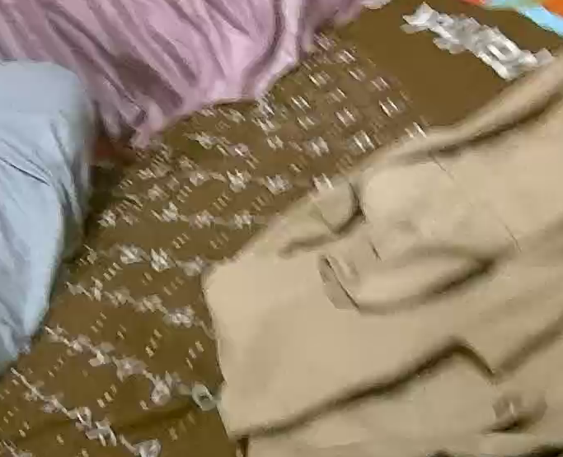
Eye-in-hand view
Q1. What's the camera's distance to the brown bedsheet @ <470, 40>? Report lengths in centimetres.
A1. 79 centimetres.

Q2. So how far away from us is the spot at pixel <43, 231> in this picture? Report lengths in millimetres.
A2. 827 millimetres.

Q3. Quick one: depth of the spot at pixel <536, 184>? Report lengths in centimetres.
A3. 38 centimetres.

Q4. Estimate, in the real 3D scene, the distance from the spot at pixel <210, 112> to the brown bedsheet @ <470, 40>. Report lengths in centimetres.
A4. 48 centimetres.

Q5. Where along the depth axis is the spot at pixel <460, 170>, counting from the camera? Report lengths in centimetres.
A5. 44 centimetres.

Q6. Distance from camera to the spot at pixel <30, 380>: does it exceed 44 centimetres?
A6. Yes.

